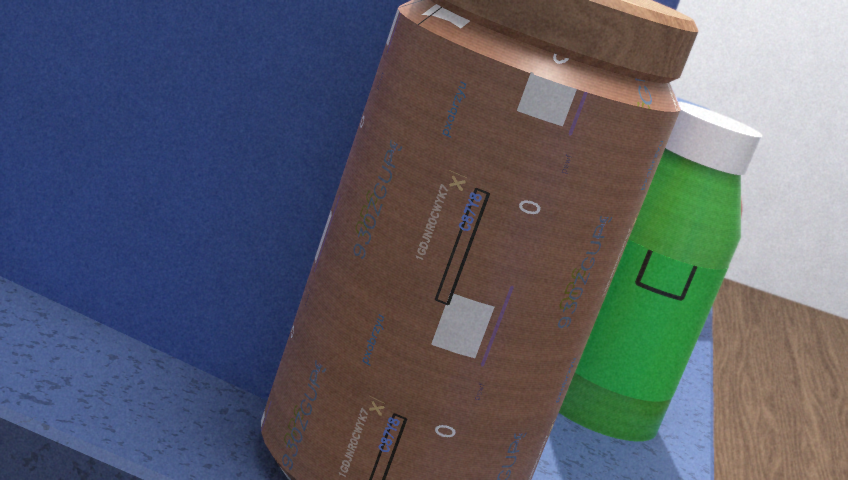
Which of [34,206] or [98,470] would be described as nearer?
[98,470]

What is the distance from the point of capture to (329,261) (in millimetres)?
304

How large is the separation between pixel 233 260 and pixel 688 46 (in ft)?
0.449

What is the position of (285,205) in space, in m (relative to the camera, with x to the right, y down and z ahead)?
(-0.037, -0.009, 0.345)

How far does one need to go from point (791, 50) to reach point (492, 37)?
3.131 m

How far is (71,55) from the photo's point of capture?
0.355 meters

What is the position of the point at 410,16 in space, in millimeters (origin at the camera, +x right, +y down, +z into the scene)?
(-3, -50, 289)

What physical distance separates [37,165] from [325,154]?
0.288 feet

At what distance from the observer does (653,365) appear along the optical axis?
410 mm

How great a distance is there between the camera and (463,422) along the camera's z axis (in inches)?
11.59

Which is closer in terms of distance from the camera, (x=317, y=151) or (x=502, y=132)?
(x=502, y=132)

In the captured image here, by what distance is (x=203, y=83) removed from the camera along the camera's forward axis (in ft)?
1.133

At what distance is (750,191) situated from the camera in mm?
3343

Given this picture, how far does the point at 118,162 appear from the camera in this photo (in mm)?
357

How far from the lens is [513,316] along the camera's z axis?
0.288 m

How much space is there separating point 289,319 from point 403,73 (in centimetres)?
9.2

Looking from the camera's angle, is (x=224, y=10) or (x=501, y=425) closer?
(x=501, y=425)
